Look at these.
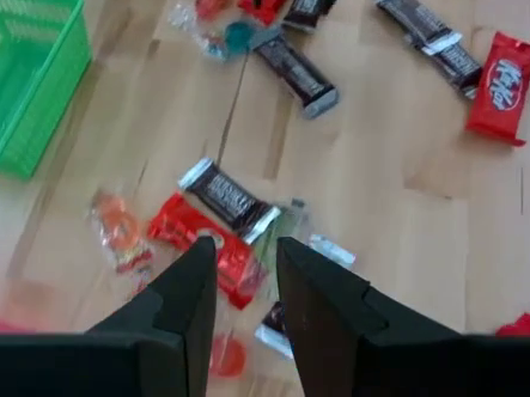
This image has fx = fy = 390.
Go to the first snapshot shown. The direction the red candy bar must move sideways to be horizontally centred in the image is right.
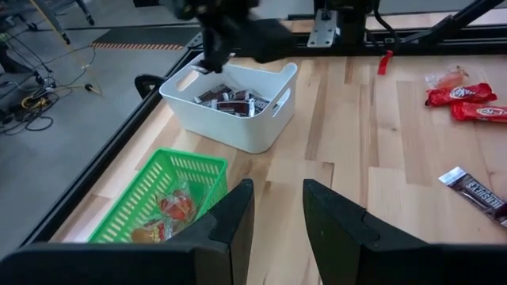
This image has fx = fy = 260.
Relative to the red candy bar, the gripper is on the left.
